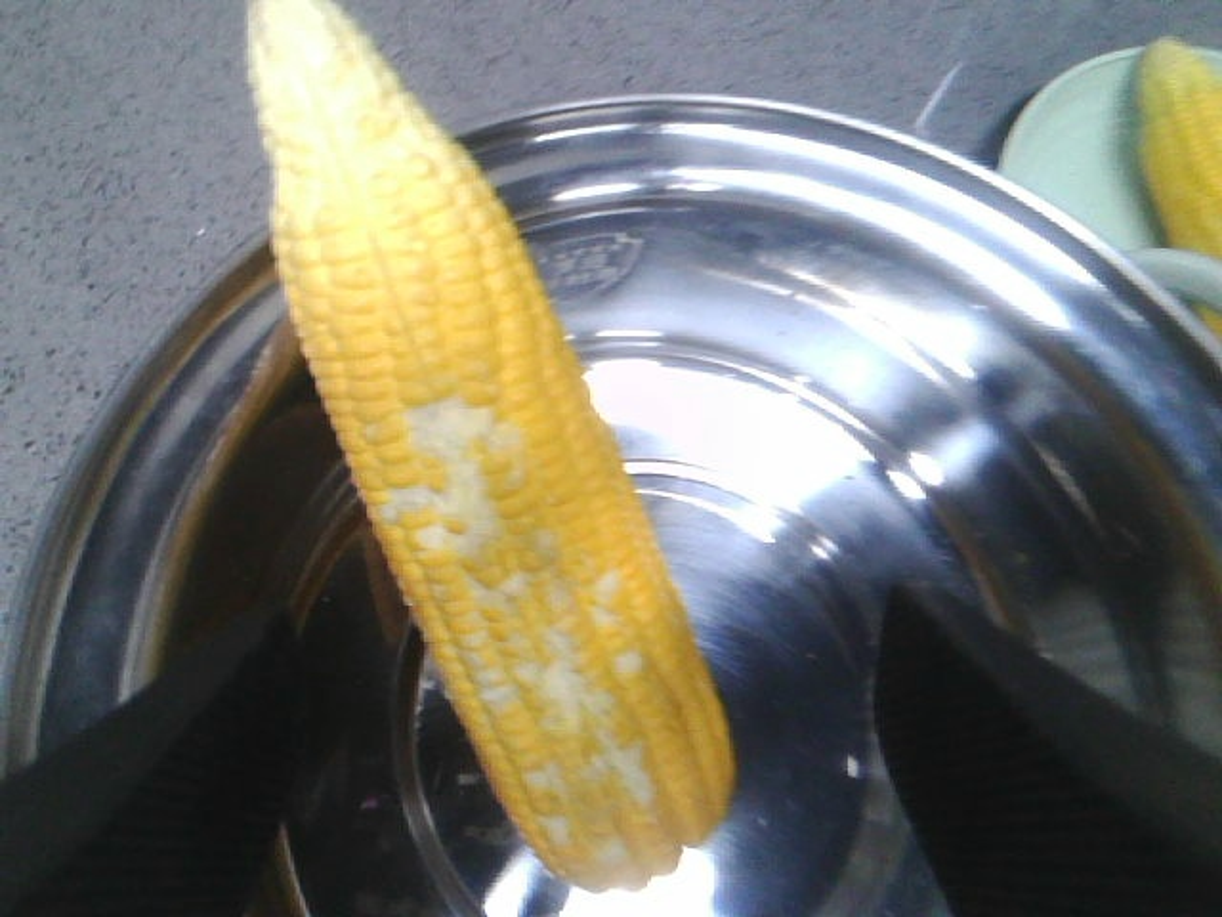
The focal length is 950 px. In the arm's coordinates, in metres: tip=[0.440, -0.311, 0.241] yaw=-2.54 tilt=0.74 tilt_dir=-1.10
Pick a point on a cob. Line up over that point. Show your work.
Cob: at (506, 514)
Where the gripper would land: (544, 689)
Gap right in the picture ≈ -0.009 m
Gap up in the picture ≈ 0.028 m
Picture right, in the arm's axes = (cos(yaw), sin(yaw)) = (cos(-2.54), sin(-2.54)) = (-0.824, -0.566)
Picture up, in the arm's axes = (-sin(yaw), cos(yaw)) = (0.566, -0.824)
Move = gap right * picture right + gap up * picture up = -0.009 * (-0.824, -0.566) + 0.028 * (0.566, -0.824) = (0.023, -0.018) m
New position = tip + move = (0.440, -0.311) + (0.023, -0.018) = (0.463, -0.329) m
Distance to move = sqrt(0.023^2 + (-0.018)^2) = 0.029 m
Lined up before moving (within 0.02 m)? 0.029 >= 0.02, so no
